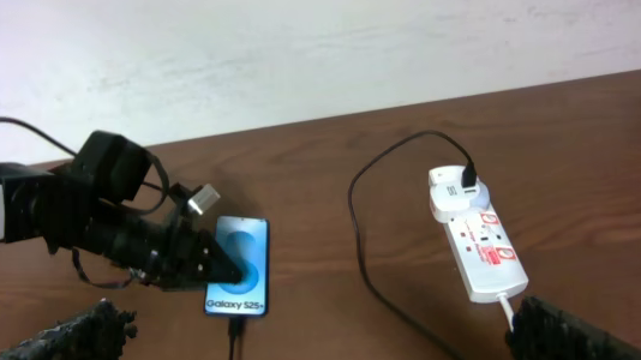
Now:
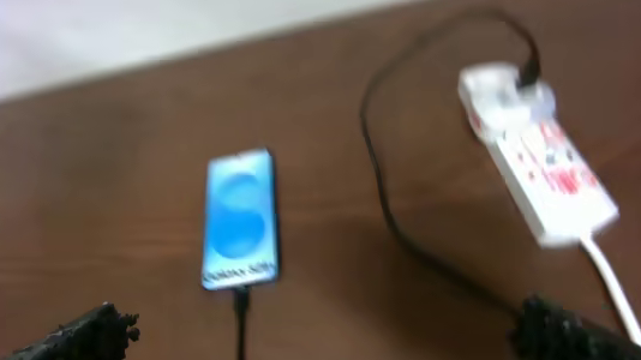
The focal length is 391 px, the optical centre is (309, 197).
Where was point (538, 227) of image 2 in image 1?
[469, 287]
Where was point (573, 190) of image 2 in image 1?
[496, 261]
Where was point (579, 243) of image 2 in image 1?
[498, 301]
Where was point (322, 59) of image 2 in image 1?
[328, 147]
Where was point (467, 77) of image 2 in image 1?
[432, 171]
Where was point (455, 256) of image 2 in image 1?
[407, 305]
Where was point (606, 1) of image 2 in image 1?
[550, 120]
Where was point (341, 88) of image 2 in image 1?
[340, 171]
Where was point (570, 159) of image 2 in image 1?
[499, 239]
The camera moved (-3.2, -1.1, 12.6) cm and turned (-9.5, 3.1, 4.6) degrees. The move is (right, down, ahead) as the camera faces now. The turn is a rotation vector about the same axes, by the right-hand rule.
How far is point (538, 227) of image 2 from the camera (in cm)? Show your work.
Match in image 1: (469, 287)
Lens distortion: small
With the camera's turn undone = (469, 287) rotated by (9.5, -3.1, -4.6) degrees = (446, 208)
Disparity in x = 446 - 538 = -92 px
Pixels from centre = 446 - 309 = 137 px
Depth = (focal length × move right - pixels from centre × move ahead) / disparity = (391 × (-3.2) - 137 × 12.6) / (-92) = (-1251.2 - 1726.2) / (-92) = -2977.4 / (-92) = 32.4 cm
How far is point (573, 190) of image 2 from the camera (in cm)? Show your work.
Match in image 1: (496, 261)
Lens distortion: small
With the camera's turn undone = (496, 261) rotated by (9.5, -3.1, -4.6) degrees = (471, 181)
Disparity in x = 471 - 573 = -102 px
Pixels from centre = 471 - 309 = 162 px
Depth = (focal length × move right - pixels from centre × move ahead) / disparity = (391 × (-3.2) - 162 × 12.6) / (-102) = (-1251.2 - 2041.2) / (-102) = -3292.4 / (-102) = 32.3 cm
